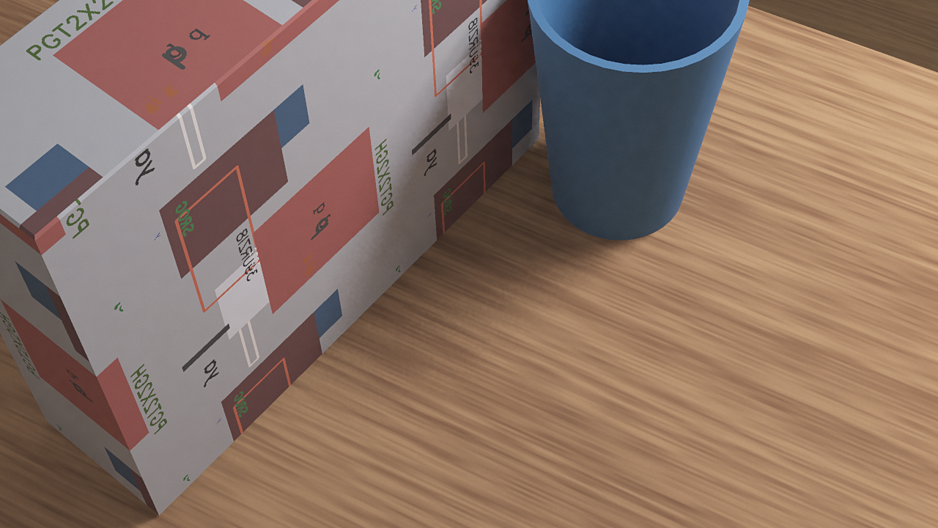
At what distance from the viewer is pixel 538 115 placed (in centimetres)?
56.8

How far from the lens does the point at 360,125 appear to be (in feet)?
1.519

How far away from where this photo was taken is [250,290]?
0.465 metres

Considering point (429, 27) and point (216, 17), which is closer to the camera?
point (216, 17)

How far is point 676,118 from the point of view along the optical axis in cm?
48.9

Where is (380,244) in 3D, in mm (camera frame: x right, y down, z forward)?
(-30, -7, 520)

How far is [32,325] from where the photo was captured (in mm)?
431

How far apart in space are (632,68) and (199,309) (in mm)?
147

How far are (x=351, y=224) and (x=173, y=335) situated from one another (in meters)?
0.078

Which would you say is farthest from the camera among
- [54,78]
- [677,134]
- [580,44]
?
[580,44]

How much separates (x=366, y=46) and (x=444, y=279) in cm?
12.7

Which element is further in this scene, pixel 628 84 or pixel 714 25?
pixel 714 25

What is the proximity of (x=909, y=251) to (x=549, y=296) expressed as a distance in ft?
0.428

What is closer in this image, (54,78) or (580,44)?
(54,78)

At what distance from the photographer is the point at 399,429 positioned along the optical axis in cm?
51.4

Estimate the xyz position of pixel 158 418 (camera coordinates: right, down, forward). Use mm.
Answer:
(-93, 46, 462)

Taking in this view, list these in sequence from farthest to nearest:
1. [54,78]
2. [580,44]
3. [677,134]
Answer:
[580,44]
[677,134]
[54,78]

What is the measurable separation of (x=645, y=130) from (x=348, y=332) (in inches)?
5.01

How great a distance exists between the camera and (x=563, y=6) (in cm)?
51.5

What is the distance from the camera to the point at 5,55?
0.398 metres

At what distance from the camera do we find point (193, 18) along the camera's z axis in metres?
0.404

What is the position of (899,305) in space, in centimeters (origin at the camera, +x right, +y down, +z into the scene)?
(15.1, 1.4, 53.7)

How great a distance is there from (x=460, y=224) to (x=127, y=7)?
0.604 feet
